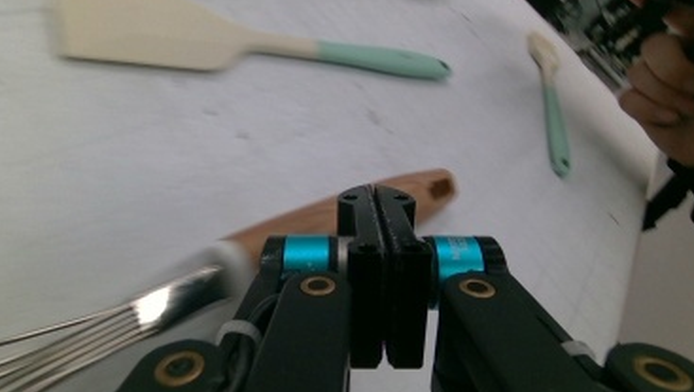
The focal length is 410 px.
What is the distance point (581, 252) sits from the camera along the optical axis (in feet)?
0.786

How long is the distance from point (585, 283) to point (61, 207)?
24.1 centimetres

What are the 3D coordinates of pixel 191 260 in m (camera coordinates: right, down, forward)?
(-0.045, 0.019, 0.118)

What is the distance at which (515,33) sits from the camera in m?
0.397

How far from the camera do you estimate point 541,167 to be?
27.2 centimetres

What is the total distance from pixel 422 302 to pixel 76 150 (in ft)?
0.351

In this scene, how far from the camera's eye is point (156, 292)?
0.356 ft

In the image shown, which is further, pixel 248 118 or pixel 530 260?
pixel 530 260

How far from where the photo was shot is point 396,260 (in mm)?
76

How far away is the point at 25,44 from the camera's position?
0.126 meters

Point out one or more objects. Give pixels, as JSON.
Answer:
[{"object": "whisk", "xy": [329, 228]}]

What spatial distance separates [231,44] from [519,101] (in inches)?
8.87

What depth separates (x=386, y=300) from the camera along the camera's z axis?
0.078 meters

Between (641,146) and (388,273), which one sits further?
(641,146)

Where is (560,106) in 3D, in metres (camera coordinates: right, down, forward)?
(0.180, -0.075, 0.351)

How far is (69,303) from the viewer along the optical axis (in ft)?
0.317

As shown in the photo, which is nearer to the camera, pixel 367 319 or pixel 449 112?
pixel 367 319

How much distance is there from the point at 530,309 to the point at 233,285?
73 mm
